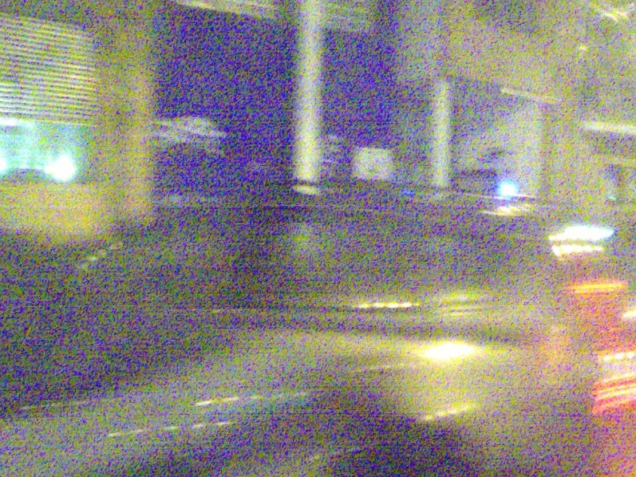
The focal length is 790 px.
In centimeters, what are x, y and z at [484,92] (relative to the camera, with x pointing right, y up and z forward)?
(408, 340, 1911)

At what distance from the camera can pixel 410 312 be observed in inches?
185

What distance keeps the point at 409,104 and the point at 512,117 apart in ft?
10.4

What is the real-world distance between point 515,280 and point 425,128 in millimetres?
17322

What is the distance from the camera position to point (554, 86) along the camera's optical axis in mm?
18814

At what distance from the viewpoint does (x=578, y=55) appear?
1938 centimetres

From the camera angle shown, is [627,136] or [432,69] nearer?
[432,69]

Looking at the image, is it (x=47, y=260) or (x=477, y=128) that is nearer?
(x=47, y=260)

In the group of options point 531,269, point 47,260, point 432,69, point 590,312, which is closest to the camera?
point 47,260

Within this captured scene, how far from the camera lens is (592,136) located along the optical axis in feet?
65.5

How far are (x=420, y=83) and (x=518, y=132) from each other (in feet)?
10.6

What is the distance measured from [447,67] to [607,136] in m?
6.24

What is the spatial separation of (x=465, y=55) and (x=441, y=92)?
93cm

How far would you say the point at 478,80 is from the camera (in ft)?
56.7

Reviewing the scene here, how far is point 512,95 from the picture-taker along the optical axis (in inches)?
765

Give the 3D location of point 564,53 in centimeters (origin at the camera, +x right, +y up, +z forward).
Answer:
(596, 428, 1894)

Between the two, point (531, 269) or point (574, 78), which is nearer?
point (531, 269)

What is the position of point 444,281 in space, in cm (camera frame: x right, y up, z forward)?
(51, -16, 313)

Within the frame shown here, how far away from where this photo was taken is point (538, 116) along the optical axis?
19.0 meters

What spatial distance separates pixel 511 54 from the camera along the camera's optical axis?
58.2 ft

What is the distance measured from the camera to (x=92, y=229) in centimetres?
240

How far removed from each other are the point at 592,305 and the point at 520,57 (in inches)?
586

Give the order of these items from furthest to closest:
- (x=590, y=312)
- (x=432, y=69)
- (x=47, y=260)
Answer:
(x=432, y=69) → (x=590, y=312) → (x=47, y=260)
